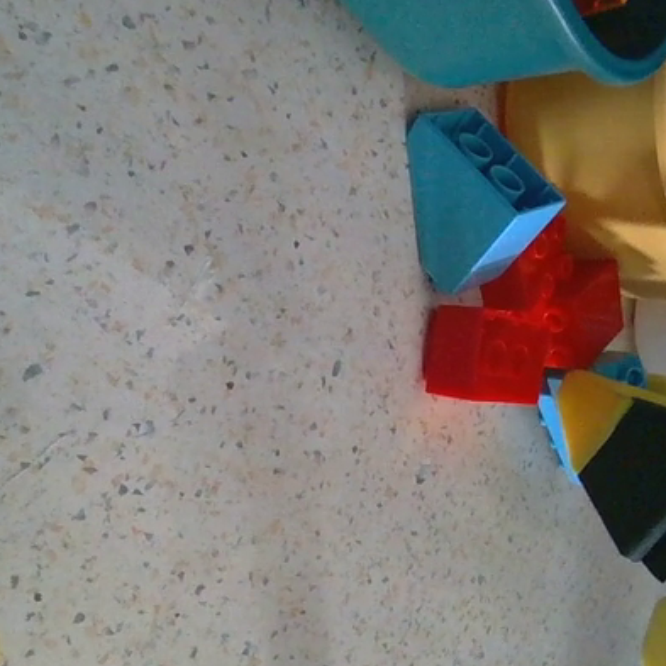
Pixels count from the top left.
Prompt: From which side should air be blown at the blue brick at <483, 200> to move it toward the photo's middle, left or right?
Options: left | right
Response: right

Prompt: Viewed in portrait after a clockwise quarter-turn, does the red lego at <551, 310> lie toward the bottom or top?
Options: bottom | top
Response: bottom

